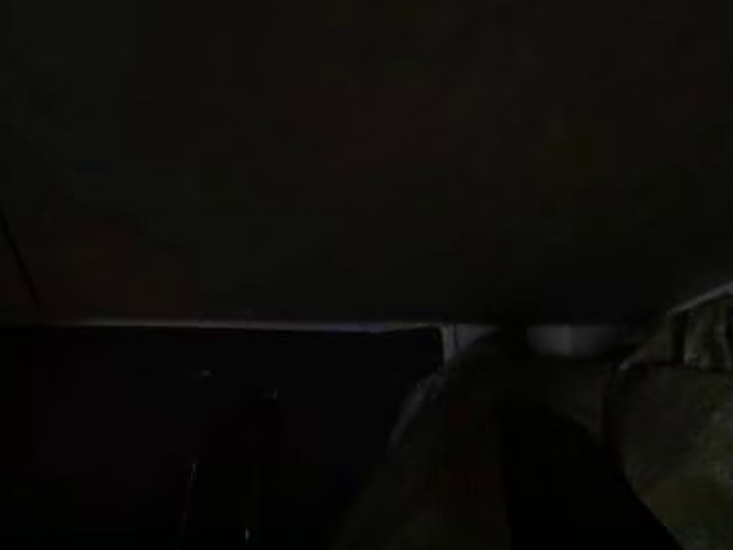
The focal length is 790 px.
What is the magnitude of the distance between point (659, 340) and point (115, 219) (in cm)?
30.7

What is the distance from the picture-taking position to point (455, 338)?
75.1cm

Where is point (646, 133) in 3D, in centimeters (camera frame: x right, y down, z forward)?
(12.6, -6.4, 36.6)

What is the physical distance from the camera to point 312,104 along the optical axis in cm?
32.1

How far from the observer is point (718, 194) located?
17.25 inches

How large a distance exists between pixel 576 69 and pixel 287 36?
0.374 feet

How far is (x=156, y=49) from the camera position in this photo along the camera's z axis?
27.9cm

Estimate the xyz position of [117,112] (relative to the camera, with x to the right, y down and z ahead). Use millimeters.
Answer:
(-99, -65, 313)

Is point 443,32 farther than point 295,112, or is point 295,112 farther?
point 295,112

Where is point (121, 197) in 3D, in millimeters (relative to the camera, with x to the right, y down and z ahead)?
(-122, -38, 389)

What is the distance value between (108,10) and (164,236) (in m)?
0.20

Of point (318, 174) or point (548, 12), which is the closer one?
point (548, 12)

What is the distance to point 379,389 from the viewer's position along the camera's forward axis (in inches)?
28.09

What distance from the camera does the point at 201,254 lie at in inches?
18.68

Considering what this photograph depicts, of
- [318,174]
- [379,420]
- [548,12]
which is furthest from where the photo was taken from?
[379,420]

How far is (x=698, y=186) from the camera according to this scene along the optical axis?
1.394 ft

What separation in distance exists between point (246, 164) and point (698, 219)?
0.27 m

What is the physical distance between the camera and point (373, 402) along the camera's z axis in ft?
2.32

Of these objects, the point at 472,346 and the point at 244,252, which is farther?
the point at 472,346

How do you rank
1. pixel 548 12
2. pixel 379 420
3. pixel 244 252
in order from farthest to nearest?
pixel 379 420 > pixel 244 252 > pixel 548 12

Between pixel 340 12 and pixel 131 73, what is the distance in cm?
8.2

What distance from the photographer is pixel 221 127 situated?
0.33 metres

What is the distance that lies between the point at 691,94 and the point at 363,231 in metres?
0.19
